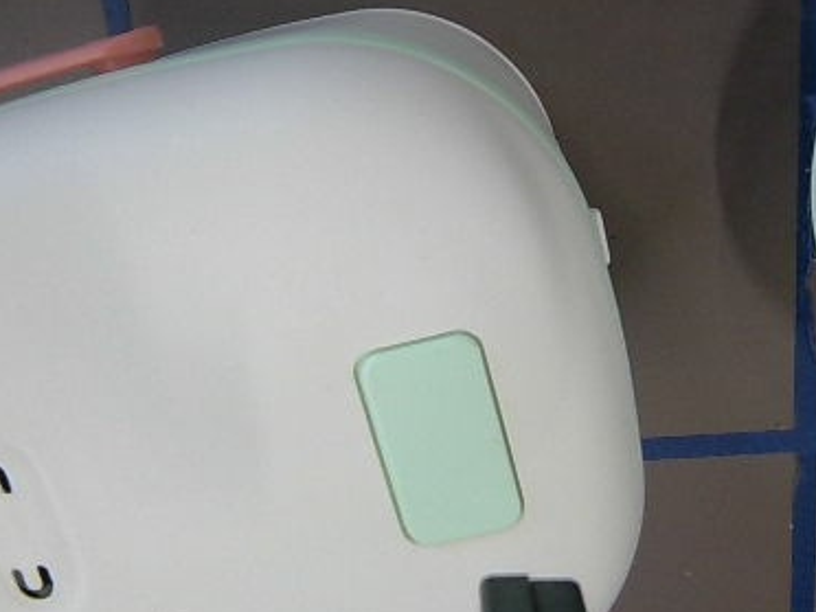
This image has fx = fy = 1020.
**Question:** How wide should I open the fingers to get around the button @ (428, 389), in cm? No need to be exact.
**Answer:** 3

